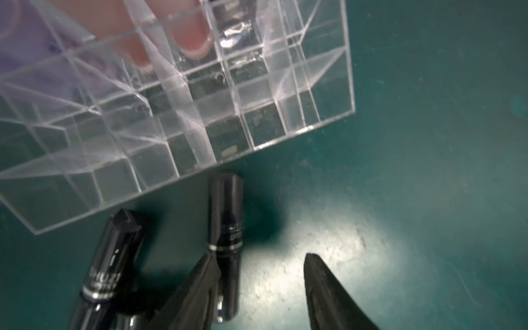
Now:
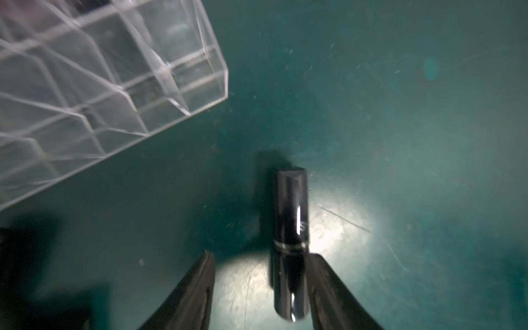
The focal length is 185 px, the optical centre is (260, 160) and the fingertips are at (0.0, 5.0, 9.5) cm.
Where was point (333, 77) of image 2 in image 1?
[419, 107]
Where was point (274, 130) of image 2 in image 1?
[359, 152]
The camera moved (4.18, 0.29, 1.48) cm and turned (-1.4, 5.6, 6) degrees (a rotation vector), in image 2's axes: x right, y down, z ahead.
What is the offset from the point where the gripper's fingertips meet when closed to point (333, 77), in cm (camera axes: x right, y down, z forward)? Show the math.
Same point in image 1: (419, 107)
Lens distortion: small
With the camera's turn undone = (419, 107) rotated by (1.4, -5.6, -6) degrees = (385, 92)
Shift in x = 385 - 333 = 52 px
Pixels from centre = 385 - 260 = 125 px
Depth = (focal length · move right - pixels from centre · move ahead) / shift = (185 · 4.18 - 125 · 1.48) / 52 = (773.3 - 185) / 52 = 588.3 / 52 = 11.3 cm
Right of the camera ≈ 4.5 cm
Down from the camera ≈ -4.7 cm
From the fingertips = (right, down, depth) - fingertips = (4.5, -4.7, 11.3) - (0.0, 5.0, 9.5) = (4.5, -9.7, 1.8) cm
If I closed now, would that point be between the fingertips? no
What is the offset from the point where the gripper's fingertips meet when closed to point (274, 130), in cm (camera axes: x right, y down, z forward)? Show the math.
Same point in image 1: (359, 152)
Lens distortion: small
With the camera's turn undone = (359, 152) rotated by (1.4, -5.6, -6) degrees = (336, 139)
Shift in x = 336 - 274 = 62 px
Pixels from centre = 336 - 260 = 76 px
Depth = (focal length · move right - pixels from centre · move ahead) / shift = (185 · 4.18 - 76 · 1.48) / 62 = (773.3 - 112.48) / 62 = 660.82 / 62 = 10.7 cm
Right of the camera = (x - centre x) · depth / focal length = (274 - 260) · 10.7 / 185 = 0.8 cm
Down from the camera = (y - centre y) · depth / focal length = (130 - 160) · 10.7 / 185 = -1.7 cm
From the fingertips = (right, down, depth) - fingertips = (0.8, -1.7, 10.7) - (0.0, 5.0, 9.5) = (0.8, -6.7, 1.2) cm
If I closed now, would that point be between the fingertips? no
